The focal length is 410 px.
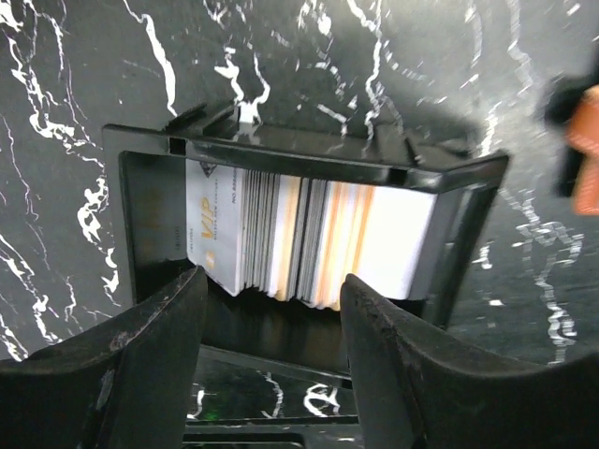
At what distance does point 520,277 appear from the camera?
25.4cm

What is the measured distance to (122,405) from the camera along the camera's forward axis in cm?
6.9

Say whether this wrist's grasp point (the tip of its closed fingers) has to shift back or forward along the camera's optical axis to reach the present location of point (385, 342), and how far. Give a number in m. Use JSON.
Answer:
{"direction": "back", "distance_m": 0.060}

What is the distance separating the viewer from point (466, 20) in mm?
198

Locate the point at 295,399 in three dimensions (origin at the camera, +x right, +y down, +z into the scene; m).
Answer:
(-0.004, 0.144, 0.331)

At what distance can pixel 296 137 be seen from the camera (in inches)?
8.13

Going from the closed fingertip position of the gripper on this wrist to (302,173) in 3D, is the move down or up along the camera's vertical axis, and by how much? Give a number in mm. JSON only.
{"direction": "up", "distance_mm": 39}

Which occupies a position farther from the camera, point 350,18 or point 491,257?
point 491,257

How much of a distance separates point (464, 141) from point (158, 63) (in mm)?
176

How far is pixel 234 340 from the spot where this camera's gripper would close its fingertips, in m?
0.083

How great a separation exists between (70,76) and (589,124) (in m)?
0.278

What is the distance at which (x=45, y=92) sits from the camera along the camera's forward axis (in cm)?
24.4

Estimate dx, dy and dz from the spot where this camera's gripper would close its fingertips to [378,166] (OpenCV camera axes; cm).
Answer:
(4.0, -4.1, 0.5)

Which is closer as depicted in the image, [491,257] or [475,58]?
[475,58]

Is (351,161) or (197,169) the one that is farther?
(197,169)

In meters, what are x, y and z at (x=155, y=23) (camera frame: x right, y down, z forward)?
(-0.079, -0.110, 0.218)

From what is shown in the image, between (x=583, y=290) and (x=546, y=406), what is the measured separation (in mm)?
256

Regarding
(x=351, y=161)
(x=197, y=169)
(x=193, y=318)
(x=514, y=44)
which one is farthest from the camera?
(x=197, y=169)

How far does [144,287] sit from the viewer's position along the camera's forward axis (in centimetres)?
21.2

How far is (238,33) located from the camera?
21.4 cm

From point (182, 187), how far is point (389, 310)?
16.6cm

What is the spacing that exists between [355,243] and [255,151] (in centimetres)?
8.8

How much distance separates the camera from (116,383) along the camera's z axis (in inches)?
2.62

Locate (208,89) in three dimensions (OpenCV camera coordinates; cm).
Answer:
(-5.3, -7.7, 23.0)

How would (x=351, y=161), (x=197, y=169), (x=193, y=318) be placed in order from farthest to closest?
(x=197, y=169) > (x=351, y=161) > (x=193, y=318)

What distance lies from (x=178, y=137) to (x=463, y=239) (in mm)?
150

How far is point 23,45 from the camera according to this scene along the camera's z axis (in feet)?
0.763
